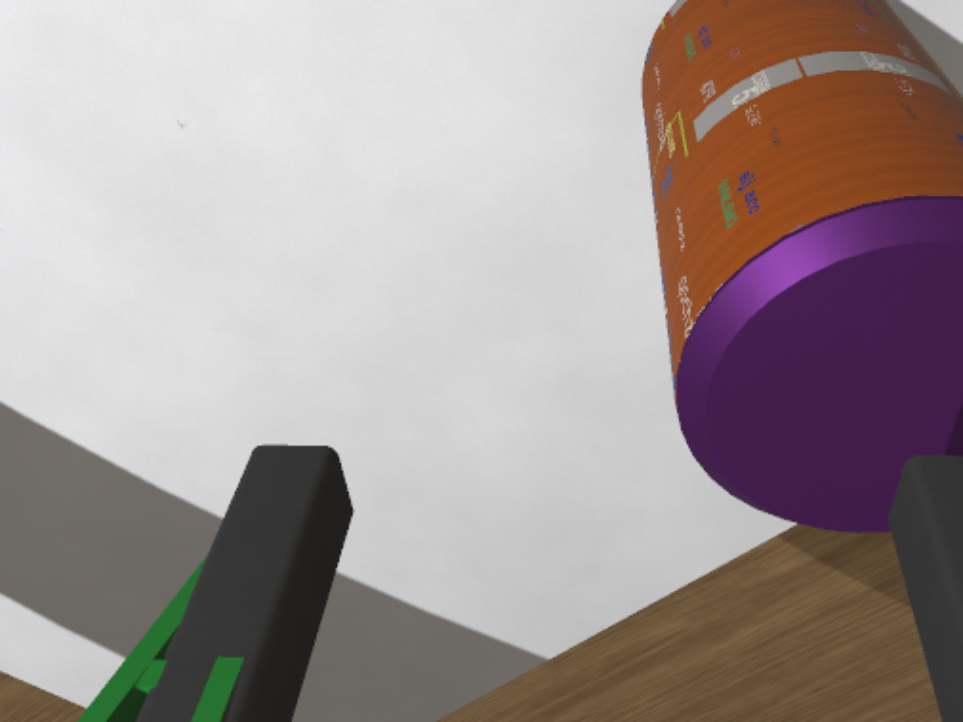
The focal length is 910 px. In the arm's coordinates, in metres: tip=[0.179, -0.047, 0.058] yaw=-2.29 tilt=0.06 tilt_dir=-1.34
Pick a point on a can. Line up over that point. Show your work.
Can: at (851, 254)
Spot straight below the gripper: (605, 50)
Gap right in the picture ~ 0.030 m
Gap up in the picture ~ 0.020 m, ignoring height (the point only appears below the landing spot because of the viewpoint)
Picture right, in the arm's axes = (cos(yaw), sin(yaw)) = (cos(-2.29), sin(-2.29)) = (-0.659, -0.752)
Picture up, in the arm's axes = (-sin(yaw), cos(yaw)) = (0.752, -0.659)
Move = gap right * picture right + gap up * picture up = 0.030 * (-0.659, -0.752) + 0.020 * (0.752, -0.659) = (-0.005, -0.036) m
Target = tip + move = (0.179, -0.047) + (-0.005, -0.036) = (0.174, -0.083) m
Length of the move = sqrt((-0.005)**2 + (-0.036)**2) = 0.036 m
Already lined up (within 0.02 m)? 0.036 >= 0.02, so no
